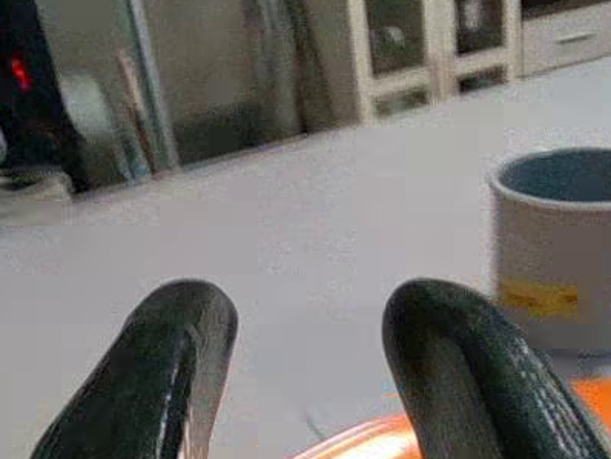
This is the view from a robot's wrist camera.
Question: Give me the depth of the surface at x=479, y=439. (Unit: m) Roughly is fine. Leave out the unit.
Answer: 0.07

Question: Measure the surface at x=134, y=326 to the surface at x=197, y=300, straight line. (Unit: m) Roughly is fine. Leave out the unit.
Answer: 0.01

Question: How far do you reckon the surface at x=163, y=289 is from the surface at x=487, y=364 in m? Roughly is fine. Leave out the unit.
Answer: 0.05

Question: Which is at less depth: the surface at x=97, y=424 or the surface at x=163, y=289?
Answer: surface at x=97, y=424

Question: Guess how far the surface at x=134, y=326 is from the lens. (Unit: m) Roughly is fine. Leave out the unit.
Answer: 0.08

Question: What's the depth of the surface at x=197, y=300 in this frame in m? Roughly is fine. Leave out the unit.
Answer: 0.09

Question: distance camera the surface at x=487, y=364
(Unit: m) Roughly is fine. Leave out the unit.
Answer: 0.07

